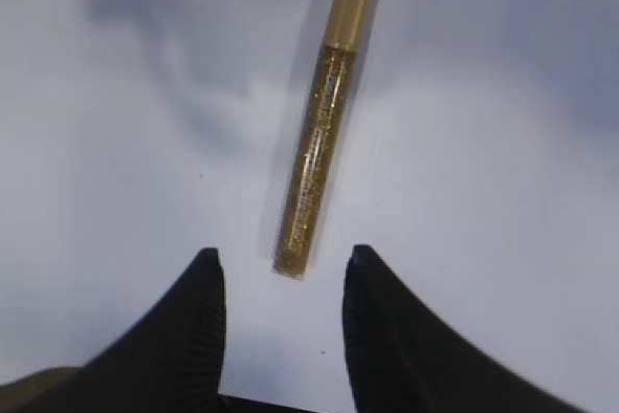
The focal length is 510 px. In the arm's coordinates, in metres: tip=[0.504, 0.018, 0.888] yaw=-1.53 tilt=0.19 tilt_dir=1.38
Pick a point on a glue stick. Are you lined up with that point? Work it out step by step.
Glue stick: at (318, 144)
Where the gripper would land: (315, 139)
Offset right in the picture ≈ 0.001 m
Offset up in the picture ≈ -0.002 m
Picture right, in the arm's axes = (cos(yaw), sin(yaw)) = (cos(-1.53), sin(-1.53)) = (0.041, -0.999)
Picture up, in the arm's axes = (-sin(yaw), cos(yaw)) = (0.999, 0.041)
Move = offset right × picture right + offset up × picture up = 0.001 × (0.041, -0.999) + (-0.002) × (0.999, 0.041) = (-0.002, -0.001) m
Goal = tip + move = (0.504, 0.018) + (-0.002, -0.001) = (0.502, 0.017) m
Length of the move = √((-0.002)² + (-0.001)²) = 0.002 m
Lined up (within 0.02 m)? 0.002 < 0.02, so yes
